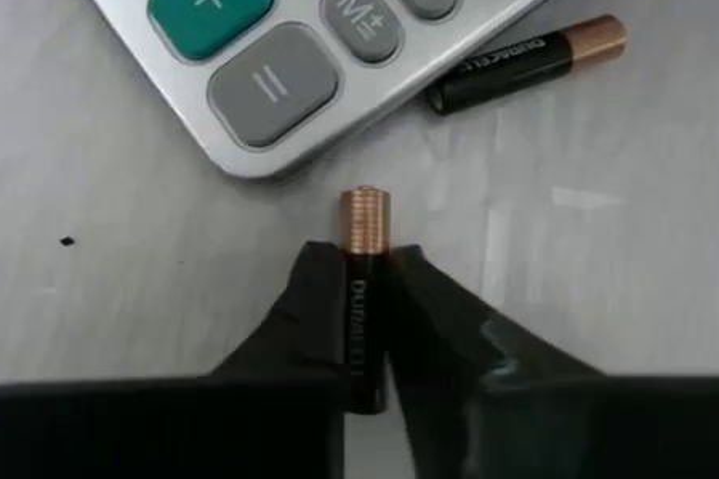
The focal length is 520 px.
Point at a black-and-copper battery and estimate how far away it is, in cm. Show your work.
Position in the image: (497, 72)
Edges: (425, 97), (624, 31)
Size in the image = √((624 - 425)² + (97 - 31)²) = 210 px
Actual size ≈ 4.5 cm
Depth = focal length × actual size / size in the image = 520 × 4.5 / 210 = 11.1 cm
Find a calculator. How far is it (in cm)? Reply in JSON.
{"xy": [295, 8], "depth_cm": 9.7}
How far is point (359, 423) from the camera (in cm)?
10.1
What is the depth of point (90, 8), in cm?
11.3
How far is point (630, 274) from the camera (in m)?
0.109
